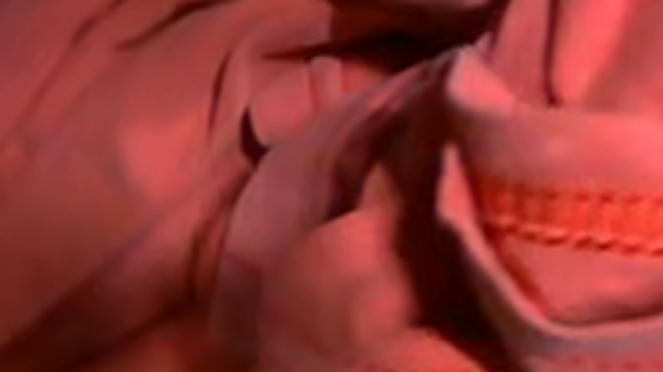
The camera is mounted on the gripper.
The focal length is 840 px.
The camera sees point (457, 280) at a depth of 3.8 inches.
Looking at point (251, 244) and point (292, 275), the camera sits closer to point (292, 275).
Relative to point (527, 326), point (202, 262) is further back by 3.3 inches.
